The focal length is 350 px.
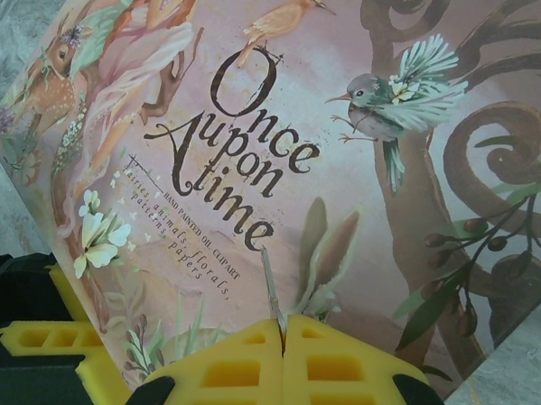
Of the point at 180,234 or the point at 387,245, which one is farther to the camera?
the point at 180,234

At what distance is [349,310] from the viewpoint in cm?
10.0

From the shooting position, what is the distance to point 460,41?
10.2cm

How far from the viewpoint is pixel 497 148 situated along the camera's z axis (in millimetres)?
92

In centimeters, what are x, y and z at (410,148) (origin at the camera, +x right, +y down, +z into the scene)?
(4.1, -1.6, 10.2)

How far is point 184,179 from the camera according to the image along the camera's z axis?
0.14m

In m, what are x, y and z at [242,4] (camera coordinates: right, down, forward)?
(-0.011, -0.076, 0.135)

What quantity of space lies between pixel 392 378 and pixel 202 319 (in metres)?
0.07

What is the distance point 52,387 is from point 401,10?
7.47 inches

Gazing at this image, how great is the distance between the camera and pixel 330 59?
0.12 m

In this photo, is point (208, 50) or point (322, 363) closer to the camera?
point (322, 363)

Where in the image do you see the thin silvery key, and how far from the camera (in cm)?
(270, 289), 11.2 cm

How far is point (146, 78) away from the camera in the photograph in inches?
5.89

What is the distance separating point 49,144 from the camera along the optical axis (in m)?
0.17

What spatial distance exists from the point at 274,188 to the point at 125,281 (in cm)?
7.0

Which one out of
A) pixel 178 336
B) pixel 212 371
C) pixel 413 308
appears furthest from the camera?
pixel 178 336

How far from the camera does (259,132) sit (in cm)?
12.6
